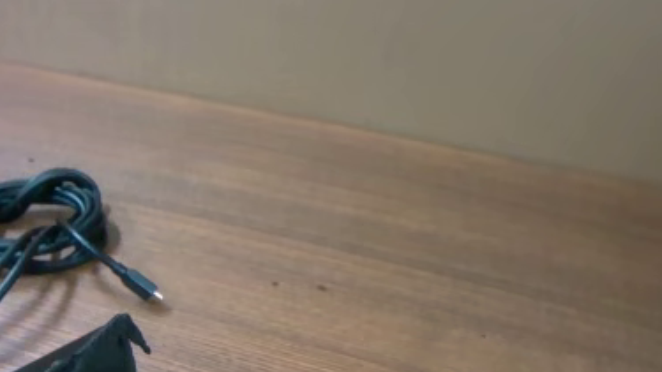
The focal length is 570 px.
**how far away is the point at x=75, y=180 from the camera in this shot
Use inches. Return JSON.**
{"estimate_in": 18.6}

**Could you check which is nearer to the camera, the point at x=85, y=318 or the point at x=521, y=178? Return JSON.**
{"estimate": "point at x=85, y=318"}

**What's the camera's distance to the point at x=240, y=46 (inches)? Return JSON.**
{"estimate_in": 26.1}

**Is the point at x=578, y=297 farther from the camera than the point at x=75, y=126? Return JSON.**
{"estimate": false}

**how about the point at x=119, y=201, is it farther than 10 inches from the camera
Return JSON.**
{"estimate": true}

